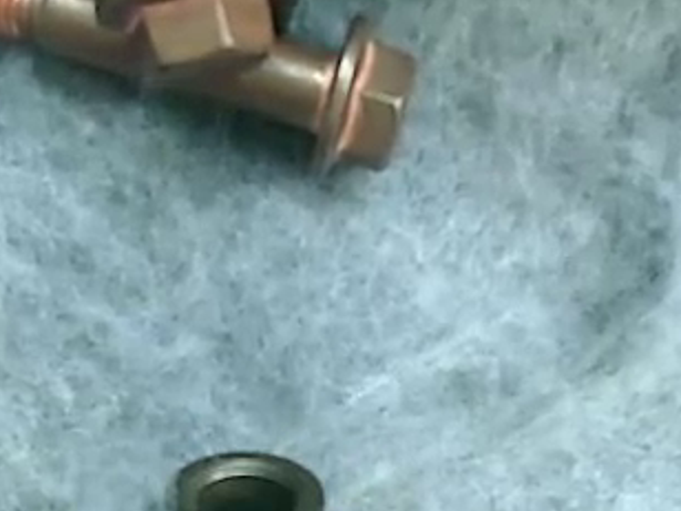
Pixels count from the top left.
So how far away from us is the spot at pixel (281, 381) in this picture, in centimeters? Roughly is fine.
=> The camera is 14cm from the spot at pixel (281, 381).
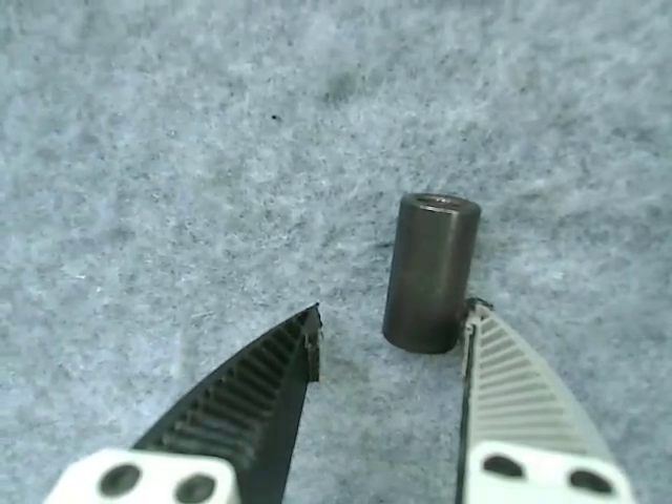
So how far away from us is the lone upright sleeve seen at (431, 274) in this picture, in centimeters? Roughly is fine.
=> The camera is 12cm from the lone upright sleeve seen at (431, 274).
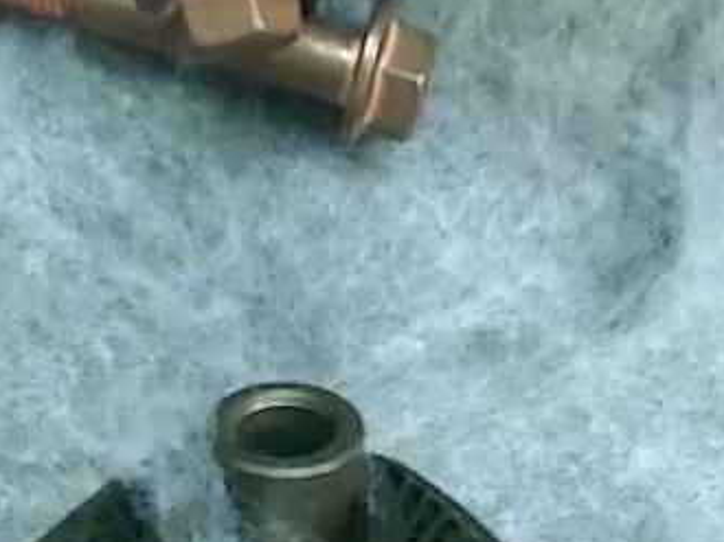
So how far away from us is the spot at pixel (55, 284) in this picture, in centimeters? Roughly is fine.
=> The camera is 14cm from the spot at pixel (55, 284).
